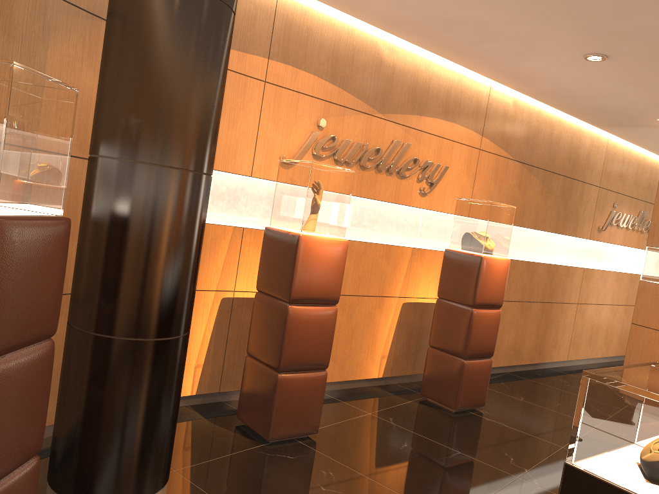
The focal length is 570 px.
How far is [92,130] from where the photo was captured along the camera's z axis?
279 centimetres

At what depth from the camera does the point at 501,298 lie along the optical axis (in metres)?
5.46

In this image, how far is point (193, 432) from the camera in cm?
401

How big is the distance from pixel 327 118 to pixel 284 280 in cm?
163

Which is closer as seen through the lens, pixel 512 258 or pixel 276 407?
pixel 276 407

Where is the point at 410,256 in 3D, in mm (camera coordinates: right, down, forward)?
(816, 94, 5766)

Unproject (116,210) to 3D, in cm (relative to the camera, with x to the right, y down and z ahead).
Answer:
(-100, -17, 267)

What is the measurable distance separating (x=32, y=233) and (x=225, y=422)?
8.72 feet

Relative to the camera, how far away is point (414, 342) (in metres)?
6.00

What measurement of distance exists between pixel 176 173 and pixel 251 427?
85.5 inches

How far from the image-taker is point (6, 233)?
1868 millimetres

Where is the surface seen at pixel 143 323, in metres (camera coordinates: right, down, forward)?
(-0.89, 0.37, 2.74)

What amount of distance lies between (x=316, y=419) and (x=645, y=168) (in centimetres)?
719

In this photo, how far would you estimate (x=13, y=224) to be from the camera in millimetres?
1899

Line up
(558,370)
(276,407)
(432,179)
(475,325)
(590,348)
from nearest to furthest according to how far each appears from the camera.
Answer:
(276,407)
(475,325)
(432,179)
(558,370)
(590,348)

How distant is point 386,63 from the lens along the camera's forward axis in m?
5.19

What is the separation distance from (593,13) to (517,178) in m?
2.93

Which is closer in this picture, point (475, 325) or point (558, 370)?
point (475, 325)

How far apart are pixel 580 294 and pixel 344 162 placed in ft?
15.8

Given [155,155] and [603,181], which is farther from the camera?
[603,181]

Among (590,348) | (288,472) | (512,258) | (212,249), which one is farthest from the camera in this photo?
(590,348)

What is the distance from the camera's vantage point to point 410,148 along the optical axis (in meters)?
5.54

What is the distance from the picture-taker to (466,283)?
17.4 ft
